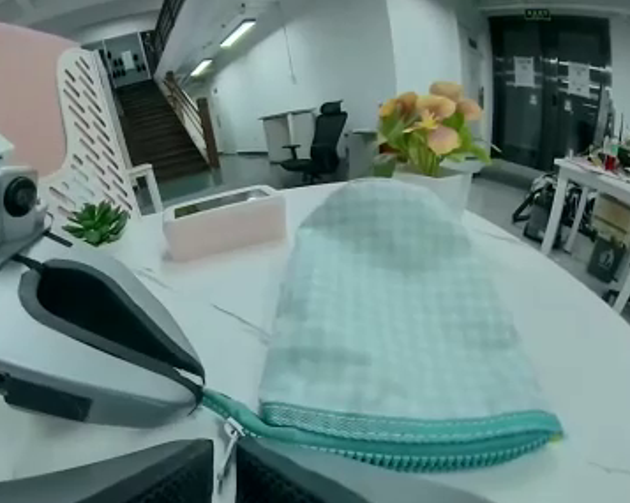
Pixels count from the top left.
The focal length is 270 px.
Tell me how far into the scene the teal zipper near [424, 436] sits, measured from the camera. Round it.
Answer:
roughly 9 centimeters
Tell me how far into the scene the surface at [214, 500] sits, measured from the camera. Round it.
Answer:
roughly 7 centimeters
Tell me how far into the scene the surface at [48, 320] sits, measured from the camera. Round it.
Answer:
roughly 6 centimeters
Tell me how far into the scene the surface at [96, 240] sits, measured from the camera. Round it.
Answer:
roughly 20 centimeters
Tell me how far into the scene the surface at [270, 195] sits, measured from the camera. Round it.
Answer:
roughly 30 centimeters
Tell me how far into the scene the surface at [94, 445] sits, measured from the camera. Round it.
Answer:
roughly 8 centimeters
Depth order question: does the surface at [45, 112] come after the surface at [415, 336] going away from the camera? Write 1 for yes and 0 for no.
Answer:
1
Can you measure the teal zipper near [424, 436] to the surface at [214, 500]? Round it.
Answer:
roughly 9 centimeters
